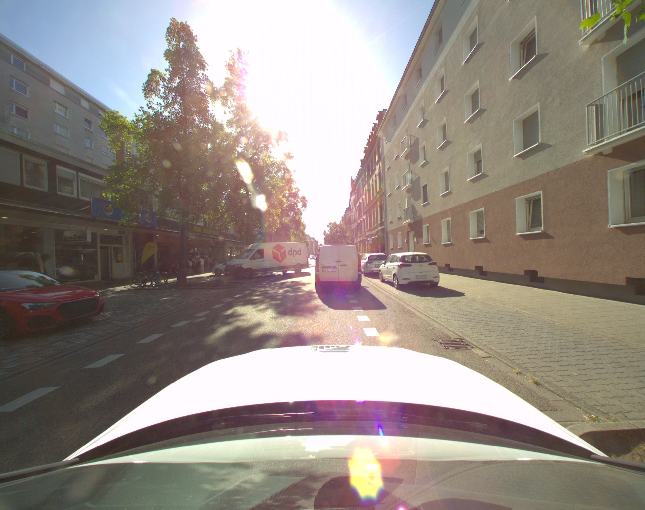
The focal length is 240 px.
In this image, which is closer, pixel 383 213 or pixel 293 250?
pixel 293 250

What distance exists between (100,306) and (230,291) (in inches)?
206

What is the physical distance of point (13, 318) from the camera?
4.92m

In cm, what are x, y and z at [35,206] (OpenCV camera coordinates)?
(-1418, -228, 1176)

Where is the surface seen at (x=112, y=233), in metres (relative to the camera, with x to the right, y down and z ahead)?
(-14.33, -1.29, 16.13)

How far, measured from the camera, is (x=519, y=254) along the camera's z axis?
8.83 metres

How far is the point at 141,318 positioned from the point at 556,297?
37.3 ft

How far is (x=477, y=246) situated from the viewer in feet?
36.9

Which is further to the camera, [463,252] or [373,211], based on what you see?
[373,211]

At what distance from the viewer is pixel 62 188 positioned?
1351 cm

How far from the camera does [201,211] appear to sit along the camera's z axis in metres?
12.7

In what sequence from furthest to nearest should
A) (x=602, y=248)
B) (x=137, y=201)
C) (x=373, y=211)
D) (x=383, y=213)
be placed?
(x=373, y=211), (x=383, y=213), (x=137, y=201), (x=602, y=248)

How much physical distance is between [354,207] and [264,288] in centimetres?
4679

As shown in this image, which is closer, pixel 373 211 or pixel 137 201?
pixel 137 201

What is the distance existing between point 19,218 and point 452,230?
21060mm

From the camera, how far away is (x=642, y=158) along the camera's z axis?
5.37 metres

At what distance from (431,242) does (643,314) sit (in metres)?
11.5

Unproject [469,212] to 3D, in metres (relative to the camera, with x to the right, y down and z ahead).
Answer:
(6.92, -1.98, 11.72)

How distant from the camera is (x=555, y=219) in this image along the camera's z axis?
7.42 m

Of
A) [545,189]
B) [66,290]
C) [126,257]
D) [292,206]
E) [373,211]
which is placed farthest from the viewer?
[292,206]

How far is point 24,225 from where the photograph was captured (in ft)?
37.1

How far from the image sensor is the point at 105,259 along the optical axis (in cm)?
1716

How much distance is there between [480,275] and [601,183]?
5.96m
